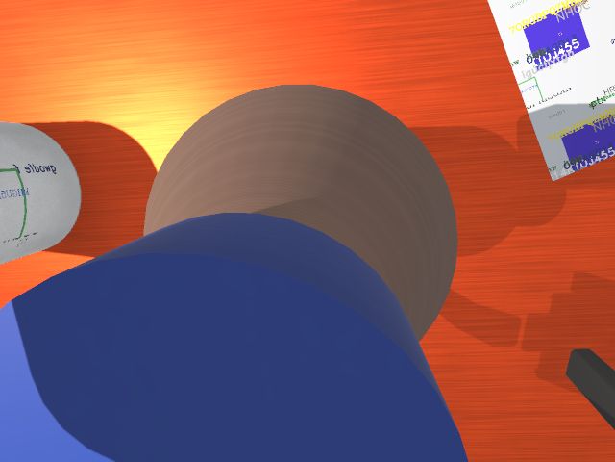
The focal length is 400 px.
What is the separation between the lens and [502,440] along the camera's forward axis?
0.245 meters

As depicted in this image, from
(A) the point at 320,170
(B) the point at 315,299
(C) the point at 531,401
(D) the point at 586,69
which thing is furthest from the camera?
(C) the point at 531,401

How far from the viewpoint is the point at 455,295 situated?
0.754ft

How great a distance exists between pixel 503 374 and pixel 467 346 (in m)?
0.028

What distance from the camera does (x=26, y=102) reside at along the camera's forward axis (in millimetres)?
225

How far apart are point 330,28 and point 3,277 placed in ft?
0.795

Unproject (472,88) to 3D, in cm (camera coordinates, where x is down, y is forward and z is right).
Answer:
(-7.4, 20.8, 8.6)

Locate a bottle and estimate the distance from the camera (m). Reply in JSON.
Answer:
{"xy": [250, 302], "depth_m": 0.019}

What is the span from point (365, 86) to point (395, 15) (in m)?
0.037

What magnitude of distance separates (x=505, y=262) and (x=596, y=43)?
11.8 cm

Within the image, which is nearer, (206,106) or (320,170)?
(320,170)

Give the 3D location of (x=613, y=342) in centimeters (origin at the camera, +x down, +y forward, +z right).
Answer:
(6.3, 22.9, 17.5)

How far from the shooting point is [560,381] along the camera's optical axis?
0.773 feet

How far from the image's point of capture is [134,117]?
222 mm

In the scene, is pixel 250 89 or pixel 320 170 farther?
pixel 250 89

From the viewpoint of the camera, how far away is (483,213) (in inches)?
8.65

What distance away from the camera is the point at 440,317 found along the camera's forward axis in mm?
233

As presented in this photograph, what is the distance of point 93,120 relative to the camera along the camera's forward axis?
8.82 inches
